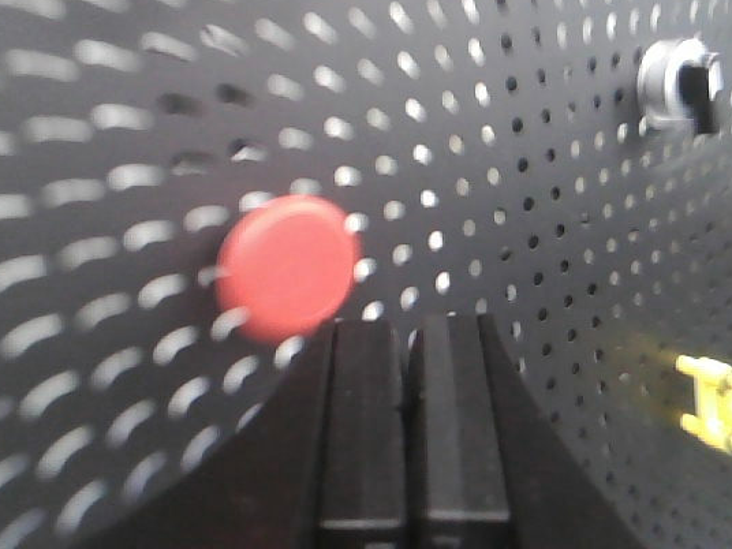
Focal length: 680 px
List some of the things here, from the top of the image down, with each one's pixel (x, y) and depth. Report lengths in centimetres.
1. silver and black knob: [679, 82], 29.1 cm
2. red round knob: [288, 262], 18.5 cm

